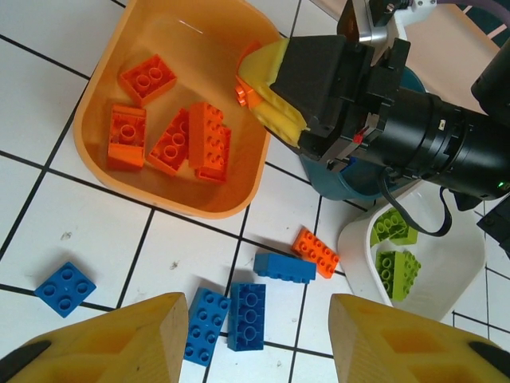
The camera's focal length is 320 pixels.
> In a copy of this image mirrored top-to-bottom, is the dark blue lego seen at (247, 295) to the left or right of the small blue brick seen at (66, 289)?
right
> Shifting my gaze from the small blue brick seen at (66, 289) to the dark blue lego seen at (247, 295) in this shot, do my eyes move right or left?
right
